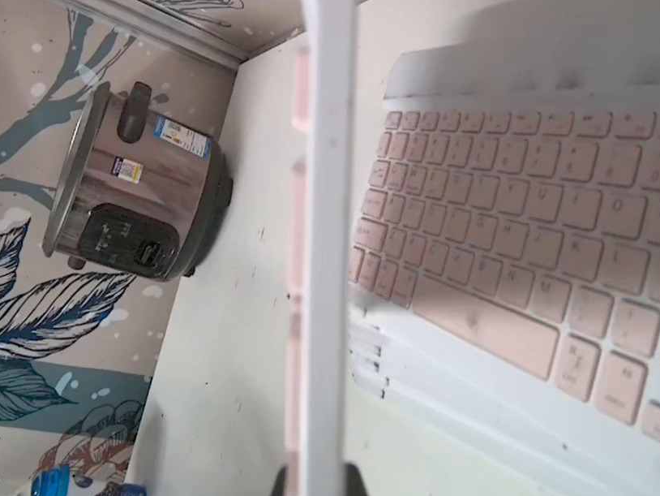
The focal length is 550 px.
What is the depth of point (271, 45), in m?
0.75
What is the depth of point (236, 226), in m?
0.62
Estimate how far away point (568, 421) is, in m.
0.20
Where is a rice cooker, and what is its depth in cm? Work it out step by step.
Position in the image: (146, 184)
Opposite edges: (64, 163), (225, 209)
Apparent span = √((225 - 64)² + (209 - 163)²) = 167 px
True span ≈ 18.2 cm
Depth = focal length · true span / apparent span = 550 · 18.2 / 167 = 59.9 cm
